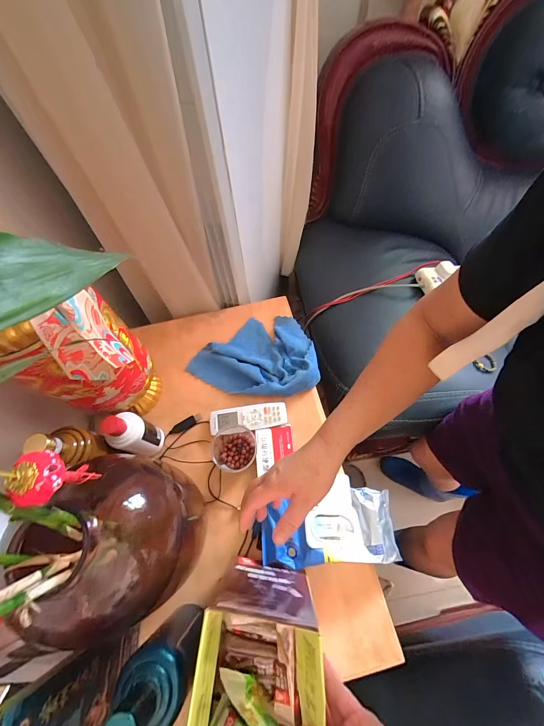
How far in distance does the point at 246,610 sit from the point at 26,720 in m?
0.210

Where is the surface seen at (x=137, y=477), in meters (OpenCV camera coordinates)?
(-0.175, 0.148, 0.374)

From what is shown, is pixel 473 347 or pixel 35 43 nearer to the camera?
pixel 473 347

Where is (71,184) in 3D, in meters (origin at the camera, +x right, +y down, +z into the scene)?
(-0.355, -0.315, 0.511)

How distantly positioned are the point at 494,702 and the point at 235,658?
444mm

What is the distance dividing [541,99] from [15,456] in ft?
4.199

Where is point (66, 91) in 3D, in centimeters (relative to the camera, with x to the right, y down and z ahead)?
(-25.5, -33.7, 35.9)

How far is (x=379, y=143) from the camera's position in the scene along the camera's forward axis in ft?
2.495

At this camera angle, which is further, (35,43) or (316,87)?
(316,87)

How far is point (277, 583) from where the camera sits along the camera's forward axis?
1.332 feet

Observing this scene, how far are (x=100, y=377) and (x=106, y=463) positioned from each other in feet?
0.419

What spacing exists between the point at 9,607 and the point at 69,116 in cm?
54.9

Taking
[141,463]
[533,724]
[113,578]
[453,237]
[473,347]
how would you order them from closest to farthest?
[473,347] < [113,578] < [141,463] < [533,724] < [453,237]

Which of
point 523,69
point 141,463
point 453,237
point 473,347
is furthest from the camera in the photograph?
point 453,237

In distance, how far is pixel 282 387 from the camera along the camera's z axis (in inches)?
24.37

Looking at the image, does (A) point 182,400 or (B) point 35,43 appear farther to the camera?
(A) point 182,400

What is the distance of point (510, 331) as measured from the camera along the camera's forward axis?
0.249 m

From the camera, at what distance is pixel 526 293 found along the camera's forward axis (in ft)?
0.737

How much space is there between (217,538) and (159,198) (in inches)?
24.14

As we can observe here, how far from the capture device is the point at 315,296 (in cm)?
110.7

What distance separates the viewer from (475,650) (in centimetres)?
53.3

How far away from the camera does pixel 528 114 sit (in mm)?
685

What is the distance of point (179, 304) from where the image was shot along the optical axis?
2.434 feet
